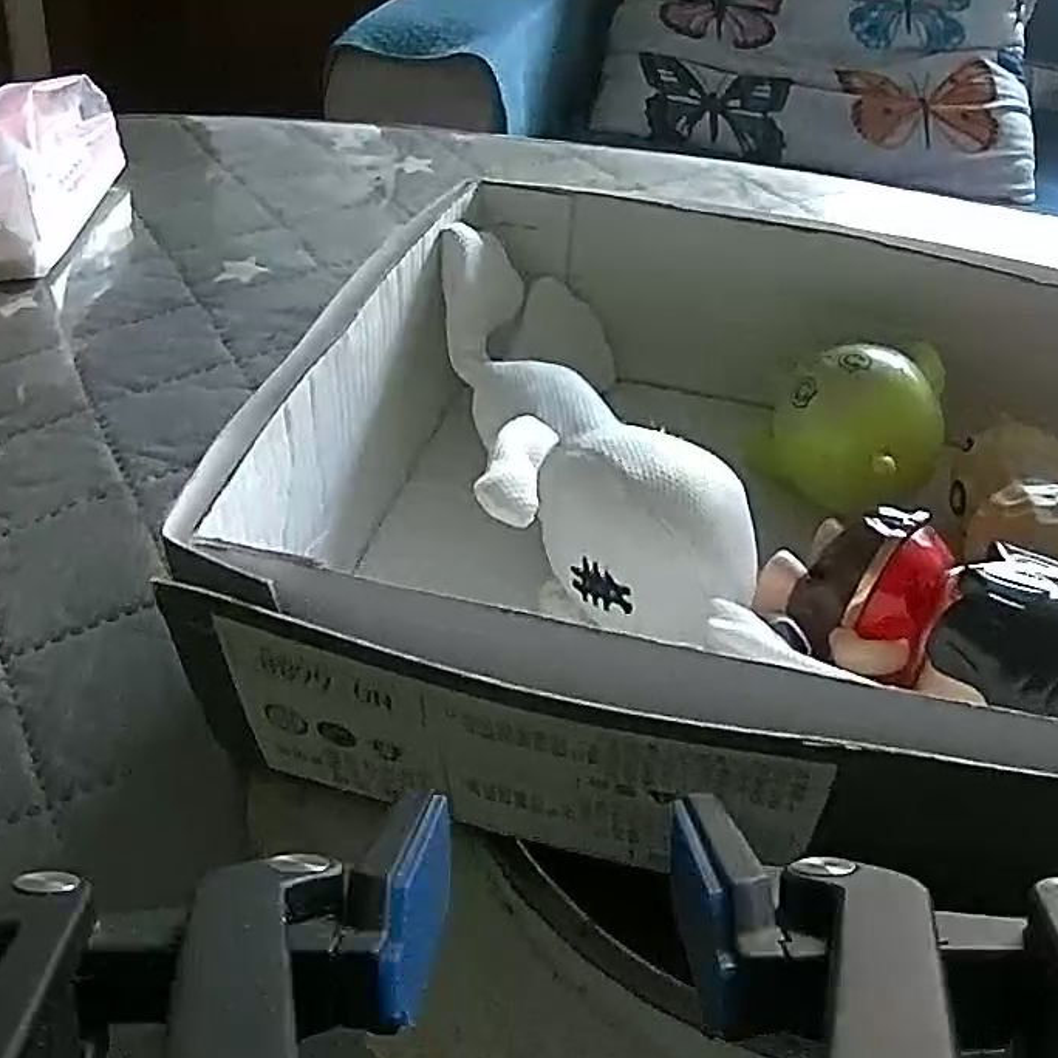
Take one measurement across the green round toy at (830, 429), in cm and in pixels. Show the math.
True size ~ 4.9 cm
Edges: (765, 432), (946, 425)
Size in the image = sqrt((946 - 765)**2 + (432 - 425)**2) = 181 px
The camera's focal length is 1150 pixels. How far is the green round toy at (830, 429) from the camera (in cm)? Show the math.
Distance = focal length * true size / size in the image = 1150 * 4.9 / 181 = 31.1 cm
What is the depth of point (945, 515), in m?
0.30
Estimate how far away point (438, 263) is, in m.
0.32
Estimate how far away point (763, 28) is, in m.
1.42
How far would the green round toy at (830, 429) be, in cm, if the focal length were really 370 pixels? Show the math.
Distance = focal length * true size / size in the image = 370 * 4.9 / 181 = 10.0 cm
